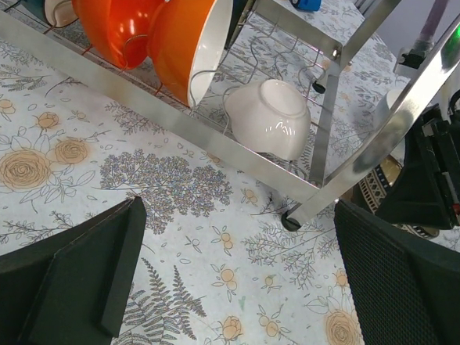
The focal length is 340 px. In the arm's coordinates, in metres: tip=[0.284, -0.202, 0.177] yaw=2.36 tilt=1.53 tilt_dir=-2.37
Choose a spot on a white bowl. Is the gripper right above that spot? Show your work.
White bowl: at (266, 106)
Going straight down, the gripper lands at: (153, 298)
Error right in the image: about 0.063 m
Error up in the image: about 0.164 m
Image right, in the arm's axes = (cos(yaw), sin(yaw)) = (cos(2.36), sin(2.36)) = (-0.710, 0.704)
Image up, in the arm's axes = (-sin(yaw), cos(yaw)) = (-0.704, -0.710)
Move = error right * image right + error up * image up = 0.063 * (-0.710, 0.704) + 0.164 * (-0.704, -0.710) = (-0.160, -0.072) m
Goal = tip + move = (0.284, -0.202) + (-0.160, -0.072) = (0.124, -0.274) m
Length of the move = sqrt((-0.160)^2 + (-0.072)^2) = 0.175 m
Lined up (within 0.02 m)? 0.175 >= 0.02, so no
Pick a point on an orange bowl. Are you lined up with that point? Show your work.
Orange bowl: at (188, 32)
Going straight down, the gripper lands at: (153, 298)
Error right in the image: about -0.028 m, after correcting for the viewing angle (in raw pixels, the point is right of the landing spot)
Error up in the image: about 0.175 m
Image right, in the arm's axes = (cos(yaw), sin(yaw)) = (cos(2.36), sin(2.36)) = (-0.710, 0.704)
Image up, in the arm's axes = (-sin(yaw), cos(yaw)) = (-0.704, -0.710)
Move = error right * image right + error up * image up = -0.028 * (-0.710, 0.704) + 0.175 * (-0.704, -0.710) = (-0.103, -0.144) m
Goal = tip + move = (0.284, -0.202) + (-0.103, -0.144) = (0.181, -0.346) m
Length of the move = sqrt((-0.103)^2 + (-0.144)^2) = 0.177 m
Lined up (within 0.02 m)? 0.177 >= 0.02, so no
